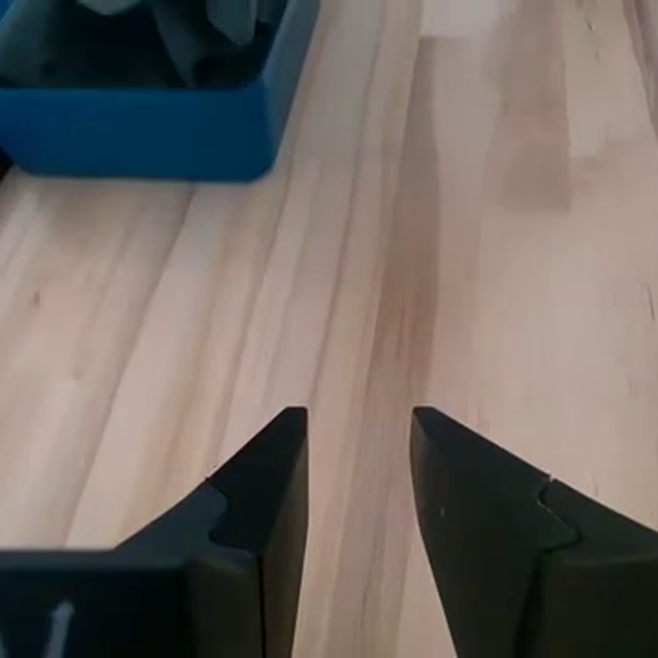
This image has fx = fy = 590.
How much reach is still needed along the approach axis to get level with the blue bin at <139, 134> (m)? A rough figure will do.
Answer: About 0.24m, forward only.
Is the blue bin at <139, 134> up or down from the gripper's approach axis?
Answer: Move up.
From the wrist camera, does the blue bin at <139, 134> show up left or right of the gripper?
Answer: Hmm, left.
